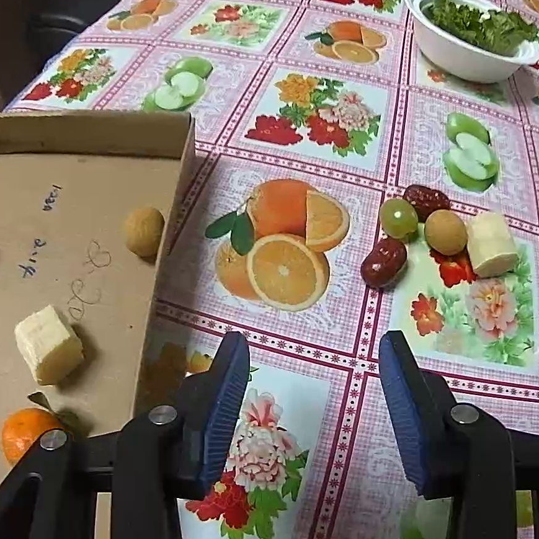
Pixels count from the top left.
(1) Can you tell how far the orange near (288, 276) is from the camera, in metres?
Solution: Estimated at 0.213 metres.
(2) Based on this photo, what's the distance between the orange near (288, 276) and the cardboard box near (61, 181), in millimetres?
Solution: About 175 millimetres, straight-line.
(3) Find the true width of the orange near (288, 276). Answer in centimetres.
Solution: Something like 4.8 centimetres.
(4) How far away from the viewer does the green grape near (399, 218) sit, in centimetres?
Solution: Somewhere near 22.2 centimetres.
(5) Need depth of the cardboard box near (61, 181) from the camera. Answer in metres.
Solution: I'd estimate 0.224 metres.
